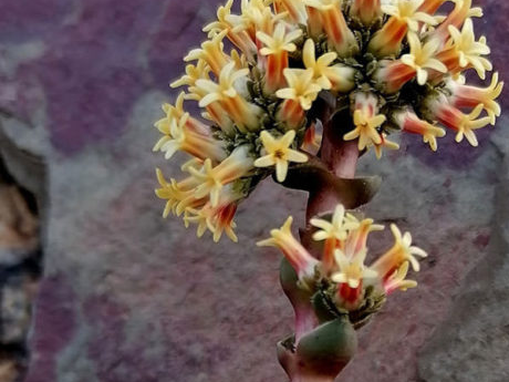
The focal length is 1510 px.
**Estimate the camera's range to the yellow flower cluster at (321, 73).**
~20.4 cm

